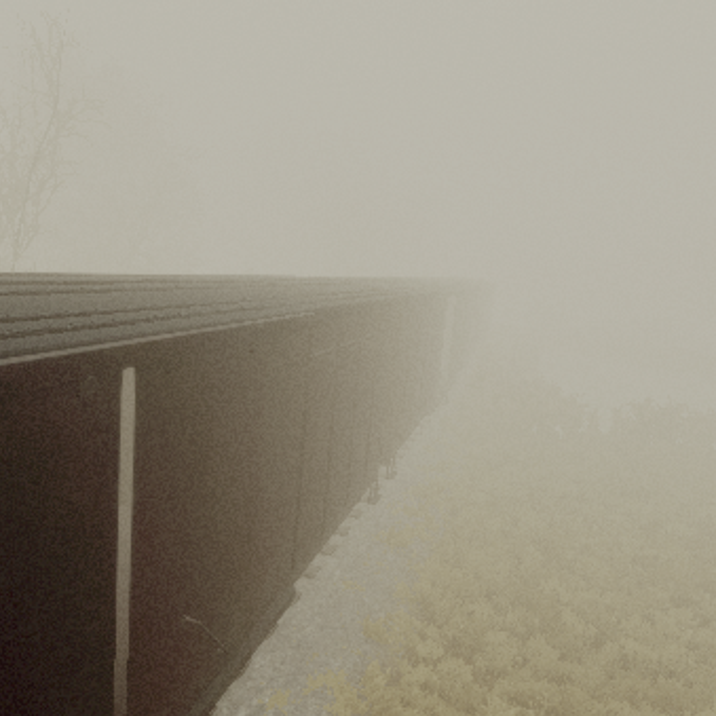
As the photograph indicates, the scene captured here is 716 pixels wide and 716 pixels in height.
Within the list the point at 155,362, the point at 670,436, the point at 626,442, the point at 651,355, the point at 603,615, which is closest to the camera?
the point at 155,362

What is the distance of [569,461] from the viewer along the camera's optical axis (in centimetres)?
2135

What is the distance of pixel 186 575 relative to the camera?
18.4 feet

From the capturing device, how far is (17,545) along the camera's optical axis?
355cm

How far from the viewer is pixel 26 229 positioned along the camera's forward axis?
17.8 metres

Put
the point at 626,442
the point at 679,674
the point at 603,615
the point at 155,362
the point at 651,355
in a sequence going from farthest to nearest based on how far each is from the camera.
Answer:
the point at 651,355 → the point at 626,442 → the point at 603,615 → the point at 679,674 → the point at 155,362

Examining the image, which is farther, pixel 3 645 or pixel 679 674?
pixel 679 674

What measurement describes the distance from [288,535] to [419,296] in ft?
28.7

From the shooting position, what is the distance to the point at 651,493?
62.7 ft

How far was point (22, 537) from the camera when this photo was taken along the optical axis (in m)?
3.58

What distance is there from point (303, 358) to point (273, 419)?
1057 millimetres

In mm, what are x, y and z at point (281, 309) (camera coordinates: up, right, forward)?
(523, -860, 7533)

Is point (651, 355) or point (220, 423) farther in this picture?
point (651, 355)

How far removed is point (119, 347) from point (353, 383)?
6.94 metres

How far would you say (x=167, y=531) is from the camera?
5207 mm

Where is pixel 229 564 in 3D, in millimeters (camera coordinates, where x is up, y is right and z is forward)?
(-2053, -1276, 6514)

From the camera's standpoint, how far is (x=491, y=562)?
13562mm

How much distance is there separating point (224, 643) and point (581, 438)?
21.0 metres

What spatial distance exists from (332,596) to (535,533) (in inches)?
243

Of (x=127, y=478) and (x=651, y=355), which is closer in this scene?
(x=127, y=478)

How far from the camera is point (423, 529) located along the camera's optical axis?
14.2 metres

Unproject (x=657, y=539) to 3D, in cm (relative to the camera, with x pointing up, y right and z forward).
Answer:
(-407, 662, 1522)
